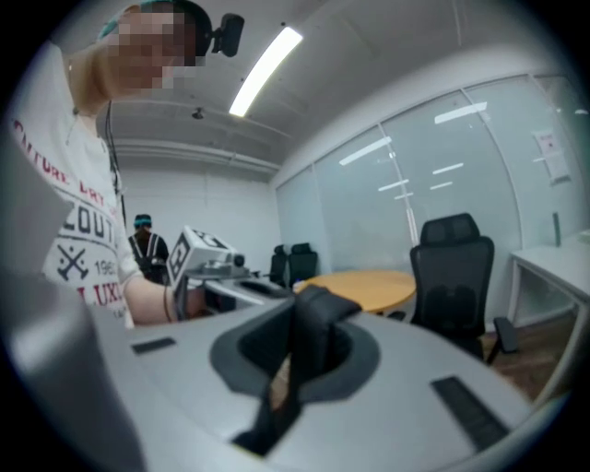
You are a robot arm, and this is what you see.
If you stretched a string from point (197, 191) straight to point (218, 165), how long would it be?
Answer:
67 centimeters.
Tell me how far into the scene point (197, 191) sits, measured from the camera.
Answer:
206 centimeters.
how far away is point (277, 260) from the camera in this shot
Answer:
252 centimeters.
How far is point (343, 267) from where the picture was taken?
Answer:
171 centimeters.
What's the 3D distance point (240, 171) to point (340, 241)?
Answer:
234 centimeters.
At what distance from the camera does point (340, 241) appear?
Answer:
173 centimeters.
